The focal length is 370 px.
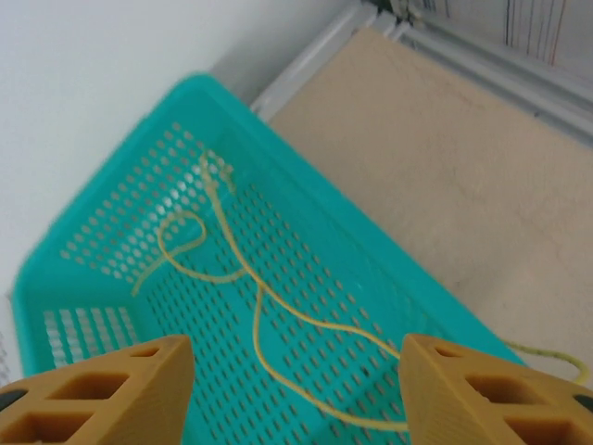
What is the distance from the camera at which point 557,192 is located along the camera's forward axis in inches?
9.86

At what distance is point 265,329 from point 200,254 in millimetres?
109

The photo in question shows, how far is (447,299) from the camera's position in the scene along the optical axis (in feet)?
0.536

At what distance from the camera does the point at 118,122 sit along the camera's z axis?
40.5cm

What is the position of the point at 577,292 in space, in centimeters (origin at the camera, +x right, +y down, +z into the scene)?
(17.7, 4.5, 22.6)

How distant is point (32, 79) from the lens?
0.333 metres

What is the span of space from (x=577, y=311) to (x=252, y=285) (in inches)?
9.34

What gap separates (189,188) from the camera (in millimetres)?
360

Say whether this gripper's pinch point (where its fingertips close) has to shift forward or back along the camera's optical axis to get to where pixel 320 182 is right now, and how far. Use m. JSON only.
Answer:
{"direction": "forward", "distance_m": 0.118}

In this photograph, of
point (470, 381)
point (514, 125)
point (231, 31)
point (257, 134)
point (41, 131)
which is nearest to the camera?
point (470, 381)

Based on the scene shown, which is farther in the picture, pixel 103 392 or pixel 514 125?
pixel 514 125

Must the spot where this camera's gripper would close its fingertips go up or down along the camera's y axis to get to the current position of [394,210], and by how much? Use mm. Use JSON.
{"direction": "up", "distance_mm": 41}

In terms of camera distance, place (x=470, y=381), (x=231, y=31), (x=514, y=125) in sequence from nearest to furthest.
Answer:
(x=470, y=381) < (x=514, y=125) < (x=231, y=31)

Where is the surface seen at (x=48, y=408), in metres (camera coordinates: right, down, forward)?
(-0.041, 0.031, 0.060)

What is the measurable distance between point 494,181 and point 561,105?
0.294 ft

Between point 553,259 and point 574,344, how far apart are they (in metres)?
0.053

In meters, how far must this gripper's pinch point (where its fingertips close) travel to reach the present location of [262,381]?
0.229

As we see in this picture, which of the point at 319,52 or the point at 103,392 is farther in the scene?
the point at 319,52

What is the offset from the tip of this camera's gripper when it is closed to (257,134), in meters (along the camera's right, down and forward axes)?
(-0.026, -0.092, 0.154)

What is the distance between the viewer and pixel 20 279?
32.5 centimetres

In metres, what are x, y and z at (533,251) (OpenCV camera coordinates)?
(0.161, 0.021, 0.244)

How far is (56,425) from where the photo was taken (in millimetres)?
60

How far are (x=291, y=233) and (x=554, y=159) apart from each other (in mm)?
208

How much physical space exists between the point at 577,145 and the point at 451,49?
149 millimetres

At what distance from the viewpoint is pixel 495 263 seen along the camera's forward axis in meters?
0.252

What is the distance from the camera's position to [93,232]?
339mm

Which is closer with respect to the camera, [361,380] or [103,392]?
[103,392]
